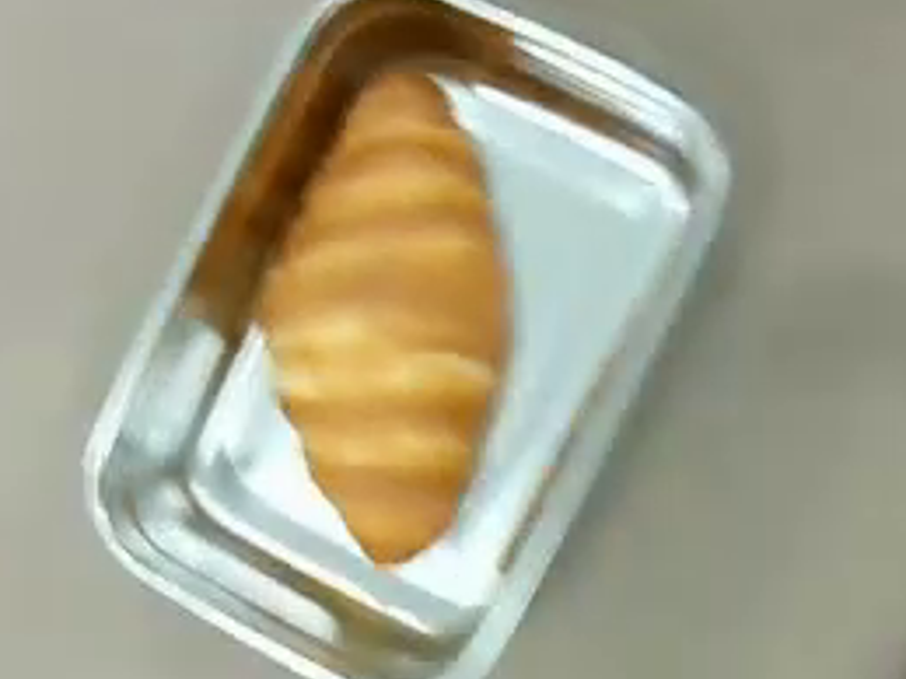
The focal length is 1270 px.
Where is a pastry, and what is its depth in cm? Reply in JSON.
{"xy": [383, 306], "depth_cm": 34.4}
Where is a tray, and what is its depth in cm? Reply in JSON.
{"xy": [606, 173], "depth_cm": 37.7}
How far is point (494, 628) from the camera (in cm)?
33.4
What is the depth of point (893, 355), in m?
0.380
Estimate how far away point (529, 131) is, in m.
0.378
